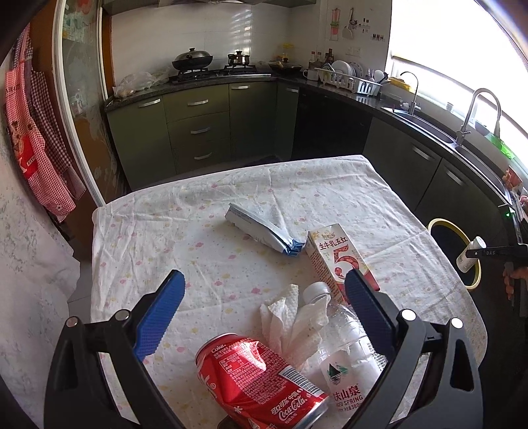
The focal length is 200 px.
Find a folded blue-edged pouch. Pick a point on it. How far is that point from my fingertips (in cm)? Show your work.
Where the fingertips would meet: at (261, 270), depth ≈ 13.1 cm
Folded blue-edged pouch: at (261, 229), depth ≈ 28.1 cm
Ahead = object depth - fingertip depth = 28.1 - 13.1 = 15.0 cm
Right of the fingertips ≈ -0.1 cm
Down from the fingertips ≈ -1.8 cm
Distance = √(ahead² + right² + down²) = √(15.0² + (-0.1)² + (-1.8)²) = 15.1 cm
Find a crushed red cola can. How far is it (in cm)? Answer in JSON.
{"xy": [257, 379], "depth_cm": 11.9}
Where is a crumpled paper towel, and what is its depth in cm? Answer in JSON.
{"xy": [287, 317], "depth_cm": 18.9}
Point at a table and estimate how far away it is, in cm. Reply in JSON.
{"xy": [165, 224], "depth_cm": 30.4}
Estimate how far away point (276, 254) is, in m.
0.277
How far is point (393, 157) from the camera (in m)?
0.780
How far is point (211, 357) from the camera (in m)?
0.131
